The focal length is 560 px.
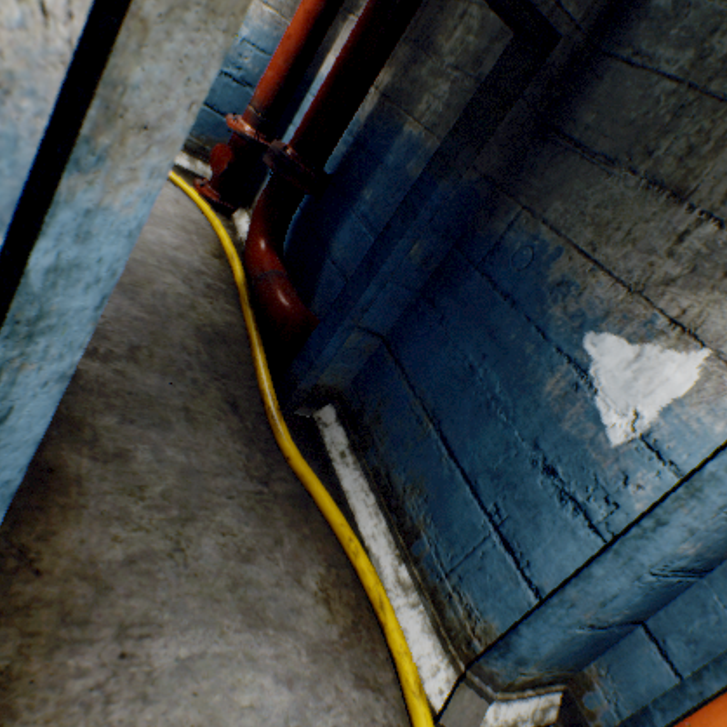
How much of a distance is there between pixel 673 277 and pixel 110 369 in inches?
91.8

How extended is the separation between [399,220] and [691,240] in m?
1.26

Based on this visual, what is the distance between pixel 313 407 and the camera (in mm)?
3170

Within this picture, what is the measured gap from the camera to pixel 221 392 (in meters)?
2.91

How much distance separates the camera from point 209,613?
1.89 metres

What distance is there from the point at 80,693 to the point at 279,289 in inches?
91.4

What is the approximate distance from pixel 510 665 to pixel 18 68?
2238mm

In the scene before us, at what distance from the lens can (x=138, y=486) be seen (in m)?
2.14

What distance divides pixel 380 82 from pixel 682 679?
368cm

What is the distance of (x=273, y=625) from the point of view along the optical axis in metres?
2.00

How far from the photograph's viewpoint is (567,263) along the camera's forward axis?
2.22 meters

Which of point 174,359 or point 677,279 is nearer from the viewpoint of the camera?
point 677,279

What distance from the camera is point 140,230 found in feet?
2.06

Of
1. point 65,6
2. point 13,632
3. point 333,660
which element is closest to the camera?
point 65,6

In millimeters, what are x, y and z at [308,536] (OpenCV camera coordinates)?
(-239, 760, 2451)

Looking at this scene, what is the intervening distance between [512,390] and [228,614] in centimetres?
136

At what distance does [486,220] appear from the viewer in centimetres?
264

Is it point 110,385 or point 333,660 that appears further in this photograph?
point 110,385

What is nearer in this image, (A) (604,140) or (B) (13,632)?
(B) (13,632)

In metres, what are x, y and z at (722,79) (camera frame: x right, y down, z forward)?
(1.24, -0.98, 1.89)

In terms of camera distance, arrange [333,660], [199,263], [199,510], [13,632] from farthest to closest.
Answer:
[199,263] > [199,510] > [333,660] > [13,632]

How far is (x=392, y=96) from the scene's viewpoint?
3594mm

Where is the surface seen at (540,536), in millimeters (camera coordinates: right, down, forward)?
(642, 628, 2010)
